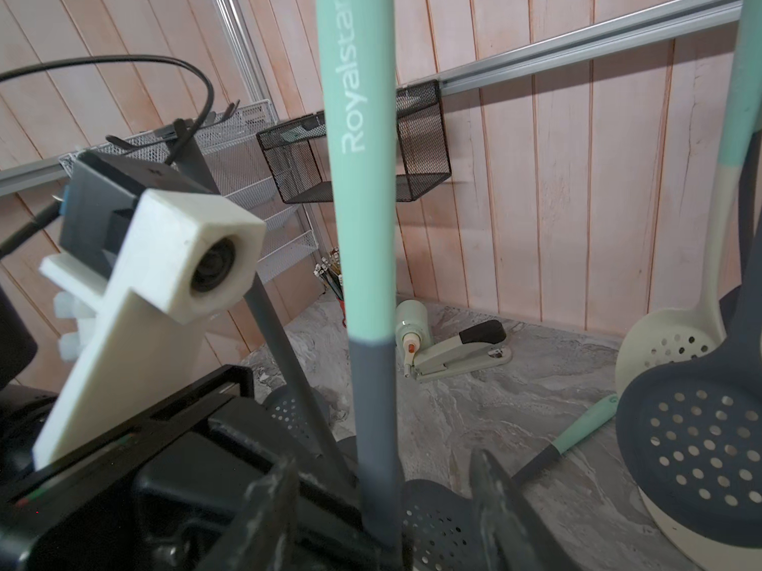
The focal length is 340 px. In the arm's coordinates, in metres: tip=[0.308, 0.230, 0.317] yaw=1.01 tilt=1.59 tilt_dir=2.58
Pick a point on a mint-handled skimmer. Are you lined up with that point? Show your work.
Mint-handled skimmer: at (725, 453)
Spot straight below the gripper: (390, 470)
Offset right in the image ≈ 0.184 m
Offset up in the image ≈ 0.093 m
Image right, in the arm's axes = (cos(yaw), sin(yaw)) = (cos(1.01), sin(1.01)) = (0.532, 0.847)
Image up, in the arm's axes = (-sin(yaw), cos(yaw)) = (-0.847, 0.532)
Move = offset right × image right + offset up × image up = 0.184 × (0.532, 0.847) + 0.093 × (-0.847, 0.532) = (0.019, 0.205) m
Goal = tip + move = (0.308, 0.230) + (0.019, 0.205) = (0.327, 0.435) m
Distance to move = √(0.019² + 0.205²) = 0.206 m
Lined up (within 0.02 m)? 0.206 ≥ 0.02, so no
